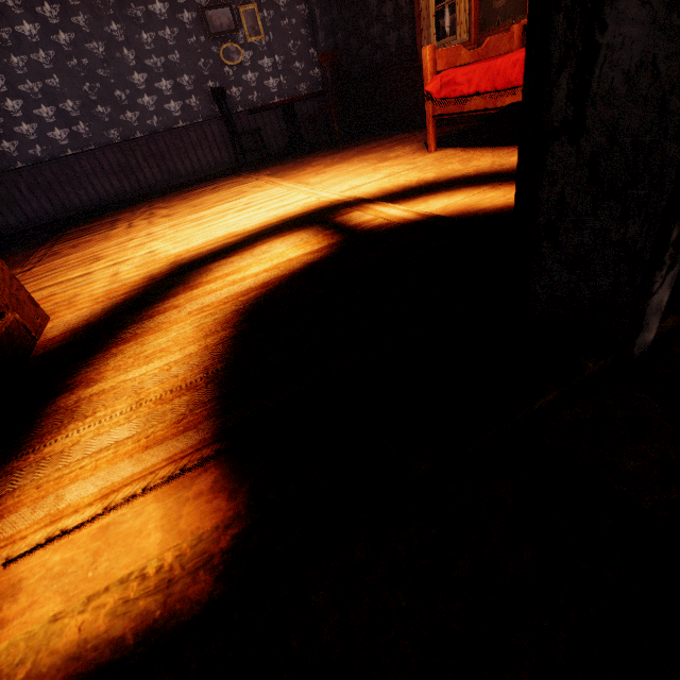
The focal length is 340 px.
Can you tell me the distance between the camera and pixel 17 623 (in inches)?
23.3

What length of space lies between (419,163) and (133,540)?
3.27 meters

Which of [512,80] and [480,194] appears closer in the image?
[480,194]

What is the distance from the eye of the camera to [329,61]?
507 cm

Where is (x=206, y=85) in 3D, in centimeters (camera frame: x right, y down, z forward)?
(-255, -486, 650)

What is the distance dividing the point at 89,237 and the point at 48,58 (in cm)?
459

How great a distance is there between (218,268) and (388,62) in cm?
555

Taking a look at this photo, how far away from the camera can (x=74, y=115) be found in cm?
590

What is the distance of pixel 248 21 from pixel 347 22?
1988 mm

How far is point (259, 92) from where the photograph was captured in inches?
272

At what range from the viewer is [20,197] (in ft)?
19.7

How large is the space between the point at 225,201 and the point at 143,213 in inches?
52.5

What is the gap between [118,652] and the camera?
478 millimetres

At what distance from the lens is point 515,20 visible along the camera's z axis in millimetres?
3510

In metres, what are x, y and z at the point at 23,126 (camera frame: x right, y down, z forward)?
(-5.29, -3.57, 5.70)

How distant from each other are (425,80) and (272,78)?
535 cm

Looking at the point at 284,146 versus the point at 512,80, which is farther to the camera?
the point at 284,146

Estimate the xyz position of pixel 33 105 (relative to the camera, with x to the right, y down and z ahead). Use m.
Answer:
(-5.08, -3.88, 5.64)

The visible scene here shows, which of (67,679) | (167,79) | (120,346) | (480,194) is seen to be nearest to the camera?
(67,679)

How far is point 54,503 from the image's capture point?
75 centimetres

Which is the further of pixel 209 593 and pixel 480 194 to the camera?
pixel 480 194

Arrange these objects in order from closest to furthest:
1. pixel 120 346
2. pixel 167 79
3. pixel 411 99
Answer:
pixel 120 346 < pixel 411 99 < pixel 167 79

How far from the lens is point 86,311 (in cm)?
167
